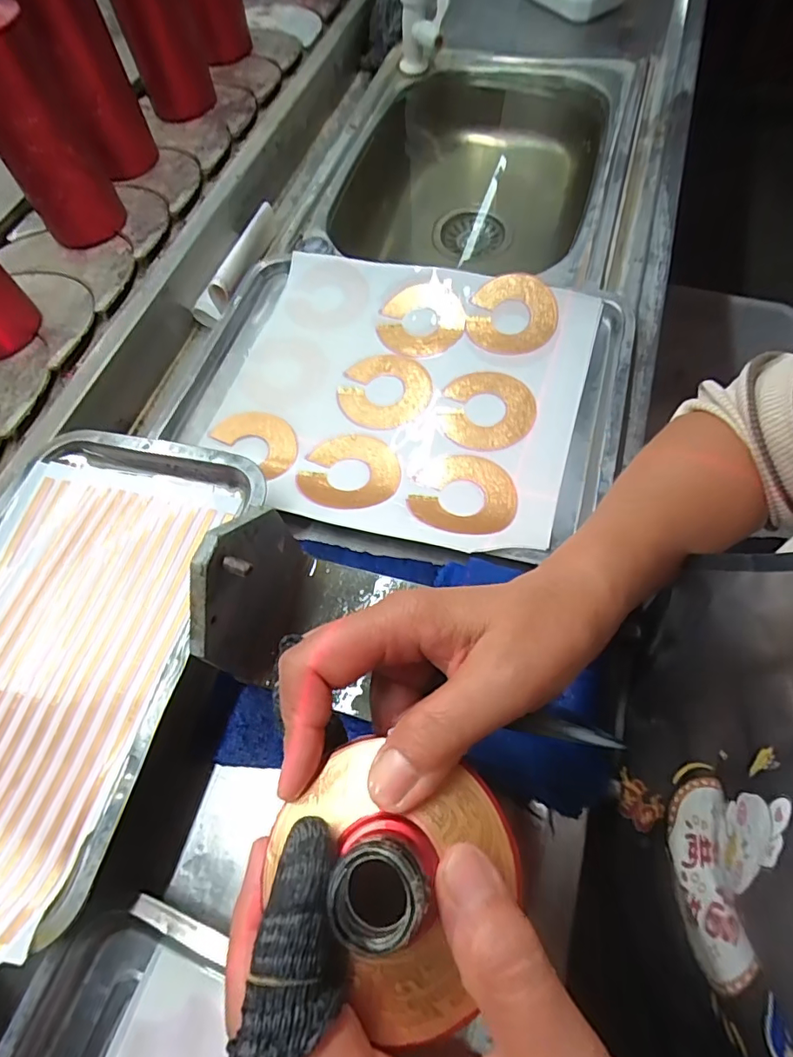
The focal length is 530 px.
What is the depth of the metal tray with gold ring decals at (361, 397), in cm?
46.5
